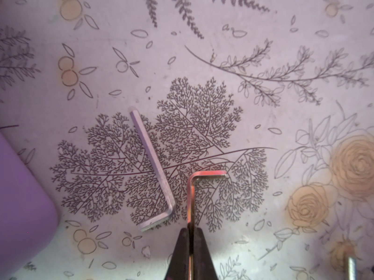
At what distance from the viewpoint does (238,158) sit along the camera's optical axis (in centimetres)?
9.7

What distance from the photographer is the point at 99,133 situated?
0.319 feet

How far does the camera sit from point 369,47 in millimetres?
97

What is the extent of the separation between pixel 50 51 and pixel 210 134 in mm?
105

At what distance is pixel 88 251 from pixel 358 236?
0.576 feet

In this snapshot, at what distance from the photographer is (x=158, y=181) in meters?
0.097

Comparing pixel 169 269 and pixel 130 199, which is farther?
pixel 130 199

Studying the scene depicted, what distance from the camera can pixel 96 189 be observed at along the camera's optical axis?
3.83 inches

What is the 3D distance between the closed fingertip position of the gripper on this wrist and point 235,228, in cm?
2.9

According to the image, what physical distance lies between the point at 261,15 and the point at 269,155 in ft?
0.262

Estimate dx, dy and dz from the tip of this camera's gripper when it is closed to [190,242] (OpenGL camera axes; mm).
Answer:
(0, -5, -3)

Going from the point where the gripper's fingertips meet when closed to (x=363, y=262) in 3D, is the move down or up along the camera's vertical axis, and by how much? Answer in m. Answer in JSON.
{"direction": "down", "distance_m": 0.021}

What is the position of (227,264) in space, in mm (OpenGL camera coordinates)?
(26, -75, -97)

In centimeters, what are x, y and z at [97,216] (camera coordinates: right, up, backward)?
(-5.5, -4.5, -9.7)

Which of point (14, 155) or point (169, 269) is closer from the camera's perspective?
point (169, 269)

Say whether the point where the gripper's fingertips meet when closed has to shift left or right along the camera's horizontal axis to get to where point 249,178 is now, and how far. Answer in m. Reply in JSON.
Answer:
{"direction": "right", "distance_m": 0.037}

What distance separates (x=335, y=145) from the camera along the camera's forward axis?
9.7cm

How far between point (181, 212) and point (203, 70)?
8.3 cm

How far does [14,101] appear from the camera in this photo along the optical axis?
9.7 centimetres

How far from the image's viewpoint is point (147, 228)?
0.097m

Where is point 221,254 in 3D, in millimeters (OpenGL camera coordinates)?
(22, -69, -97)

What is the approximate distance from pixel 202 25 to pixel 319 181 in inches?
4.63

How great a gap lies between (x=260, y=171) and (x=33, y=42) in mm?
154

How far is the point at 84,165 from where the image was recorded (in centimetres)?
9.7

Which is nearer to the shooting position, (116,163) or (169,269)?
(169,269)
